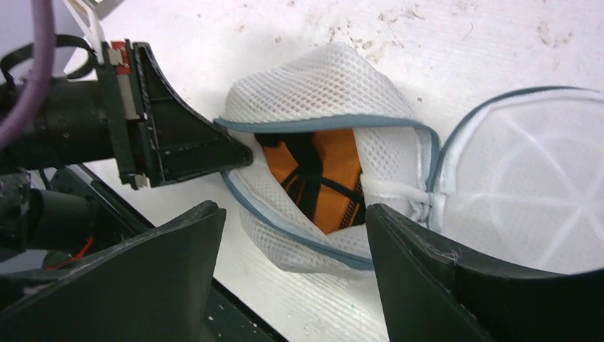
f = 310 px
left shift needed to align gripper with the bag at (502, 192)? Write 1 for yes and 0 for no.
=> 0
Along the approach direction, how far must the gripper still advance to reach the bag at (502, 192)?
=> 4.4 centimetres forward.
